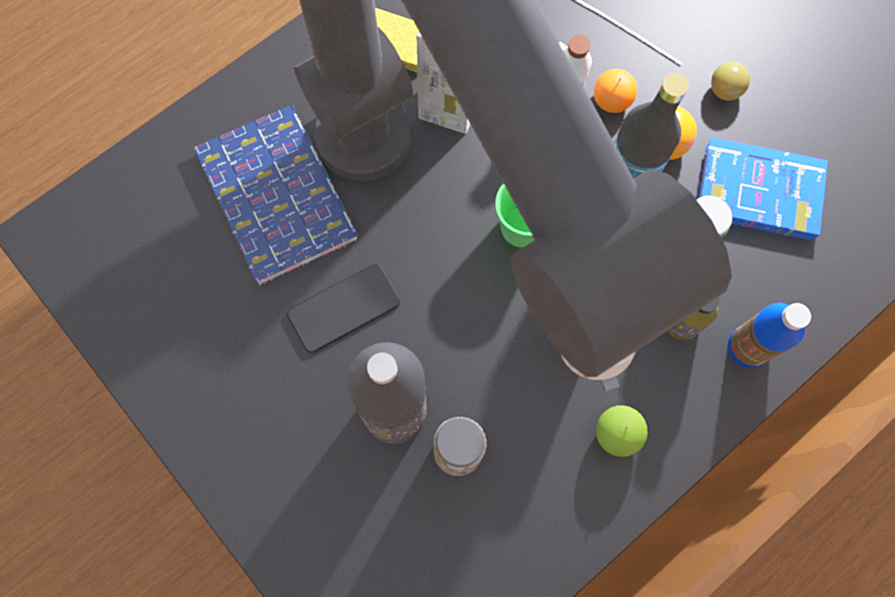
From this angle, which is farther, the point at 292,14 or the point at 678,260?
the point at 292,14

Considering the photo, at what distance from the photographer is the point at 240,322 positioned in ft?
4.100

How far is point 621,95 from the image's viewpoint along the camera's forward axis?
1296 mm

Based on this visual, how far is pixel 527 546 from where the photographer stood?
1173mm

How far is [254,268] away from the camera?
1253mm

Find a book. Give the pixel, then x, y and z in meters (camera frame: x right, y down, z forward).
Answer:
(276, 194), at (-0.248, -0.151, 1.284)

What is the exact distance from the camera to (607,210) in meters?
0.607

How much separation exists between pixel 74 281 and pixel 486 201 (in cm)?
60.4

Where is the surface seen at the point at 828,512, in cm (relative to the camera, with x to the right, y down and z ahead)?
(80.8, 45.4, 187.6)

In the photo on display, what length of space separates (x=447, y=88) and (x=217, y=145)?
1.161 ft

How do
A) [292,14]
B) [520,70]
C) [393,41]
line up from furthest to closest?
[292,14] > [393,41] > [520,70]

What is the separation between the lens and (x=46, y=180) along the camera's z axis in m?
2.055

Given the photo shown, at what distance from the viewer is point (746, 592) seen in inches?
72.02

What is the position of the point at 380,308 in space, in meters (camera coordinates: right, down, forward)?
(-0.094, 0.014, 1.250)

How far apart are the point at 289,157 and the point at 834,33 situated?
2.862 feet

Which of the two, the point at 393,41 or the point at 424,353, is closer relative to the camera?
the point at 424,353

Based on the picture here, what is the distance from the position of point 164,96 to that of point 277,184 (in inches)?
38.87

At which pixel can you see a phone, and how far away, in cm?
(343, 308), 124.9 cm

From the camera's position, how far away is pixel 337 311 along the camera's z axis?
4.094 feet
